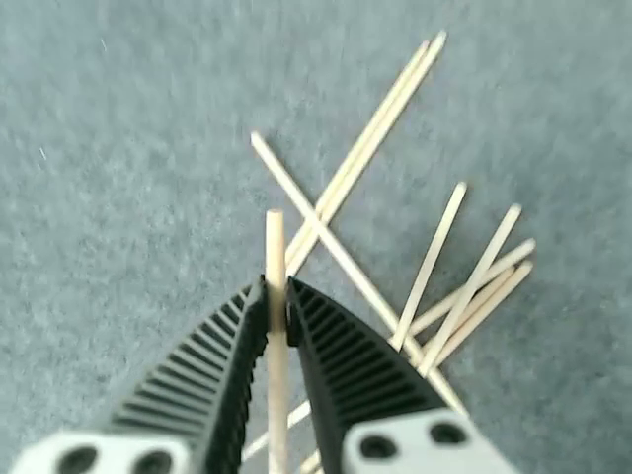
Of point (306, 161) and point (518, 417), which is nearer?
point (518, 417)

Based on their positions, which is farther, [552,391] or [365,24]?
[365,24]

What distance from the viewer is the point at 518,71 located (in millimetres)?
274

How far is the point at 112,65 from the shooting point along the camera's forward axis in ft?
1.02

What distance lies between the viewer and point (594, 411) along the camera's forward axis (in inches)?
8.88

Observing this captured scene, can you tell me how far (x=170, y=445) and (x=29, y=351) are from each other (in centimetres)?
24.8

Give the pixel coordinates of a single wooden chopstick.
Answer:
[274, 242]

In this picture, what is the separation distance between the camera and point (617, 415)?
0.22 metres

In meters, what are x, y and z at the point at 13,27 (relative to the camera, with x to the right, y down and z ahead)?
(-0.222, -0.155, 0.327)

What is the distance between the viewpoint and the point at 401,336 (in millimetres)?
243

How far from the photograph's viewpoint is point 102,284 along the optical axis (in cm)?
27.3

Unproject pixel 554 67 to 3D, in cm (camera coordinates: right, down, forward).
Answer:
(14.6, -10.3, 27.2)

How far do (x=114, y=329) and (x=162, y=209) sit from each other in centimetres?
7.7

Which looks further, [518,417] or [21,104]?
[21,104]

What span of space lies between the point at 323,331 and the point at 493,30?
0.26 m

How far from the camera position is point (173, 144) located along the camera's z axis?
29.1cm

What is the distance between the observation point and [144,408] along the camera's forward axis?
0.08 metres

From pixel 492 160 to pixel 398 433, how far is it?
0.734 feet
